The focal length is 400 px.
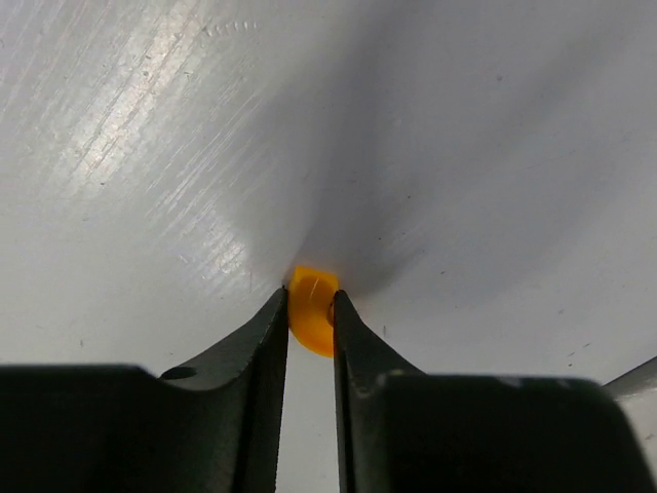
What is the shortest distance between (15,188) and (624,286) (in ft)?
0.721

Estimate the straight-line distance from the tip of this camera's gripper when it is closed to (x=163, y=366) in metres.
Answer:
0.071

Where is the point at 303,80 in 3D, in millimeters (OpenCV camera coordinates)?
(-7, -47, 111)

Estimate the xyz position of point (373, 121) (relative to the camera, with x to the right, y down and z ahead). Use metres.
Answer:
(0.014, -0.037, 0.118)

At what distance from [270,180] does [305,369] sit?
86 millimetres

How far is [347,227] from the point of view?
136 mm

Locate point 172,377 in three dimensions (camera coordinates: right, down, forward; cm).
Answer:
(-2.7, 2.3, 7.1)

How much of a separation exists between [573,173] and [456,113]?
0.047m

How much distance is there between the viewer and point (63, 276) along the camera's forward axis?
0.140 metres

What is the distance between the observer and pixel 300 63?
109 millimetres

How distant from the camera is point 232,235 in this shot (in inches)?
5.33

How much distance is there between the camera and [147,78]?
0.108 metres

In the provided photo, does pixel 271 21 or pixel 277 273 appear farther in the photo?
pixel 277 273

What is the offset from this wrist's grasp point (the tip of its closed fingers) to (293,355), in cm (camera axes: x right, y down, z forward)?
(-0.8, 2.7, 1.7)

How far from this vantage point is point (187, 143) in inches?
4.65

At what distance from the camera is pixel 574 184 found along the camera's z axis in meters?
0.133

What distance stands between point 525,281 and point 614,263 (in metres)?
0.034

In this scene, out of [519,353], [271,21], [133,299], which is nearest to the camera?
[271,21]

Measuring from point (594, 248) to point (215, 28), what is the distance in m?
0.147

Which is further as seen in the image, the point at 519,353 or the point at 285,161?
the point at 519,353

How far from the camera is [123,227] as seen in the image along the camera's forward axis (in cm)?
13.2

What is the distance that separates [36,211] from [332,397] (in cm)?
13.6

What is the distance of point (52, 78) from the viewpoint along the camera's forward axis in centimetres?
10.7

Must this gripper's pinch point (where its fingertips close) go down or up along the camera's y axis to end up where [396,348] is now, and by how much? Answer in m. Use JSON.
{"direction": "down", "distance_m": 0.024}

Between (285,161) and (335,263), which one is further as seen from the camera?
(335,263)

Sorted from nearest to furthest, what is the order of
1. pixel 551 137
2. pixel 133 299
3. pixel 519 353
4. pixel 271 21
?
pixel 271 21, pixel 551 137, pixel 133 299, pixel 519 353

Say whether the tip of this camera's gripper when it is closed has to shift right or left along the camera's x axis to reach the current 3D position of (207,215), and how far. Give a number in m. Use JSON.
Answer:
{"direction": "left", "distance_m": 0.033}
